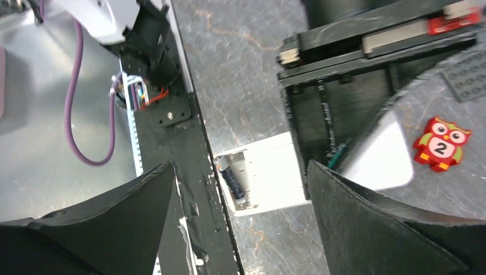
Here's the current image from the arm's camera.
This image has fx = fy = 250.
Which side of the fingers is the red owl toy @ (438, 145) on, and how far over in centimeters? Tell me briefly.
Probably 27.1 cm to the right.
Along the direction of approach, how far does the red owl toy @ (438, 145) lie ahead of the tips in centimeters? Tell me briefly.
It's 12.3 cm.
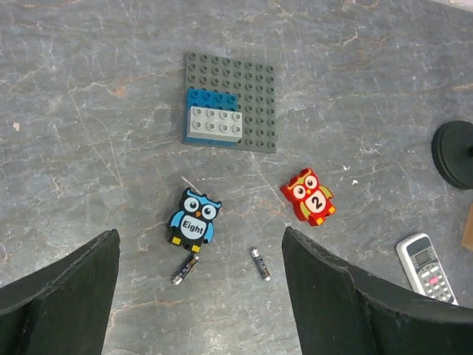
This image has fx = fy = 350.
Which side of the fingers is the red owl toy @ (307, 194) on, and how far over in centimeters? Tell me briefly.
Probably 13.8 cm to the right.
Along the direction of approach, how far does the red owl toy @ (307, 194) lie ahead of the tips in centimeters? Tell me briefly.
It's 21.1 cm.
